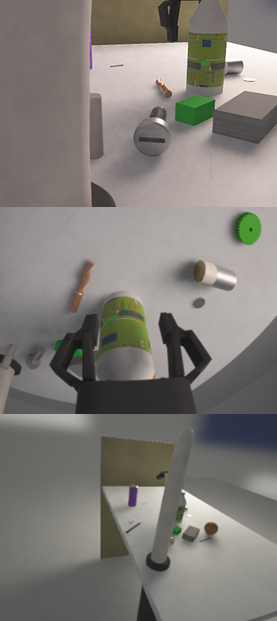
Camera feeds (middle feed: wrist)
Relative to the end effector, the drill bit falls on the left.
The bolt near <35, 358> lies ahead of the gripper tips, along the gripper axis, by 5.3cm.
In the pointing direction, the distance still to close between the jaws and the coin is 8.0cm.
Projected onto the approach axis, the distance from the fingertips to the cylinder comes to 4.3cm.
Straight-line range from the fingertips to the gear: 21.0cm.
